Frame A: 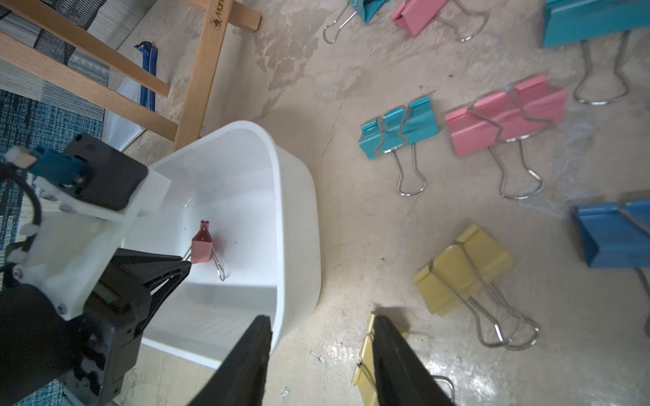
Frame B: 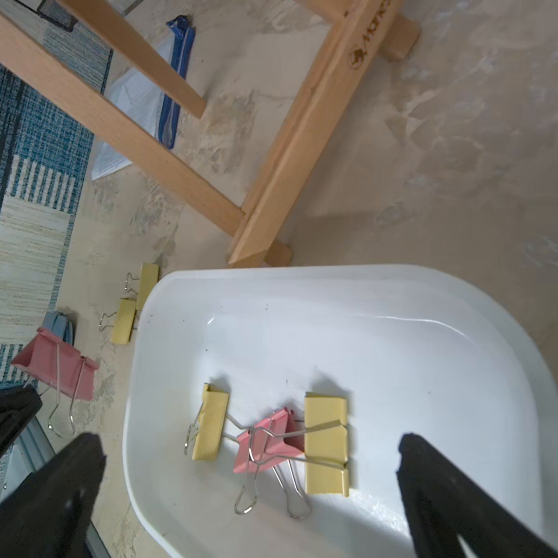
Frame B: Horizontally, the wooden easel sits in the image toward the right.
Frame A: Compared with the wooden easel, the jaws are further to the right in the image.
